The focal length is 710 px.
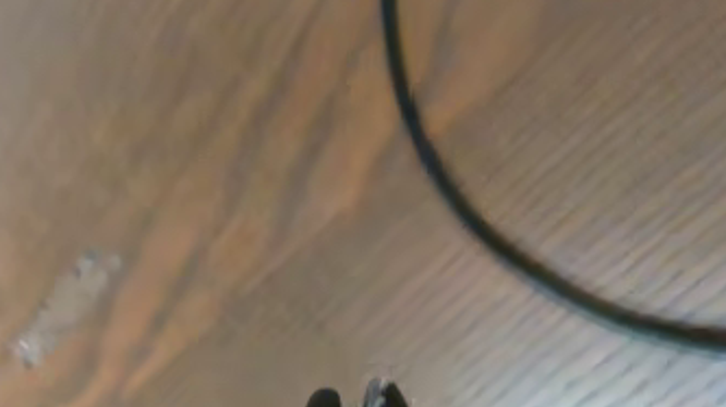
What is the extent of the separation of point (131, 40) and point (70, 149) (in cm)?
5.3

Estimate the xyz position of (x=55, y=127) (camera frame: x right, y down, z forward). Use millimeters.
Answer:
(-122, -30, 274)

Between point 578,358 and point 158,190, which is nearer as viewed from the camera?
point 578,358

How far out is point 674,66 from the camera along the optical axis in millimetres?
183

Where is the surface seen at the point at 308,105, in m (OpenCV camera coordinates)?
(-0.018, -0.032, 0.228)

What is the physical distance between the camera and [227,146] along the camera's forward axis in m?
0.243

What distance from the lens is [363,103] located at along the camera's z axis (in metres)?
0.220

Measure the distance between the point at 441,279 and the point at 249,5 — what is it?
0.109 metres

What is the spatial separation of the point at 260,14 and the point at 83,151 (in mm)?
94

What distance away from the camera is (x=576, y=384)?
0.675ft

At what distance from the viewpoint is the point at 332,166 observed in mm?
228

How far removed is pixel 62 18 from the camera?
0.265 m

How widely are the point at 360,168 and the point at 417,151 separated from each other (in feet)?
0.065

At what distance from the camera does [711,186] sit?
0.604ft

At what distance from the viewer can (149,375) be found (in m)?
0.273

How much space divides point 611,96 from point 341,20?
8.3 centimetres

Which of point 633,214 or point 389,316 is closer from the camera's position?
point 633,214

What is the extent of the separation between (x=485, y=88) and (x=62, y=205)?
0.578ft

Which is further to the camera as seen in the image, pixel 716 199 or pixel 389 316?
pixel 389 316

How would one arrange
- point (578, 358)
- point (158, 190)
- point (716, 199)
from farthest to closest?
point (158, 190), point (578, 358), point (716, 199)

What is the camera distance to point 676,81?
0.184 metres

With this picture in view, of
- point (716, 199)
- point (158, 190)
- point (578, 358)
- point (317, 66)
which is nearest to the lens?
point (716, 199)

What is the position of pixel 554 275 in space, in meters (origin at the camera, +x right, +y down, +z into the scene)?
(0.054, 0.020, 0.204)
